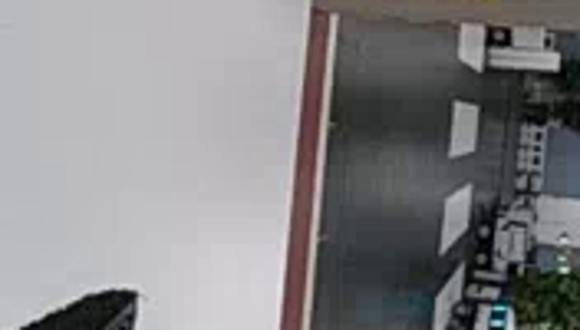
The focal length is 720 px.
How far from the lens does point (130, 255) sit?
1.302ft

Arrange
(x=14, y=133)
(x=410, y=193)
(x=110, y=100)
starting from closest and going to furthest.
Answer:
(x=14, y=133) < (x=110, y=100) < (x=410, y=193)

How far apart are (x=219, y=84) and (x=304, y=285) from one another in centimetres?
279.4

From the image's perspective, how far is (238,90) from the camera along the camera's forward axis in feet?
1.606

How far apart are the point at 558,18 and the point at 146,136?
228.4 cm

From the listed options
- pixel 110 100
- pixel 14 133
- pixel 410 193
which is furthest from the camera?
pixel 410 193

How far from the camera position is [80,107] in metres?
0.343

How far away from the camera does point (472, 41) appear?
747.2cm

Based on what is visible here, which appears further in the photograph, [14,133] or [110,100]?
[110,100]

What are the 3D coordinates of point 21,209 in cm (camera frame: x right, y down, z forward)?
(-10.7, 1.7, 31.8)

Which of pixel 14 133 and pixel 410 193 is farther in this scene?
pixel 410 193

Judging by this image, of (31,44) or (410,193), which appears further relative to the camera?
(410,193)

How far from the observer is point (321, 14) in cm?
297.1

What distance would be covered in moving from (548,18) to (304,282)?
5.055 feet

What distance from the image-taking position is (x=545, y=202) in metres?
9.792

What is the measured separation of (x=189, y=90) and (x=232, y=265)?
0.465ft

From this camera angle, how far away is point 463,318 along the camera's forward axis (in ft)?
25.629

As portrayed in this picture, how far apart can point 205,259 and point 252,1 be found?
0.172 meters

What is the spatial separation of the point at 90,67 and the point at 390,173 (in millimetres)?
4221

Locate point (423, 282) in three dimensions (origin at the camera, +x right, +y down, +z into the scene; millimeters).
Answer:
(1134, 982, 5993)

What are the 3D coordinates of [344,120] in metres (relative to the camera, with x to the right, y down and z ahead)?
(0.274, -0.218, 3.486)

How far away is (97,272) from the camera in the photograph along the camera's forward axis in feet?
1.225

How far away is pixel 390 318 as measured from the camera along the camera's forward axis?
4.936m
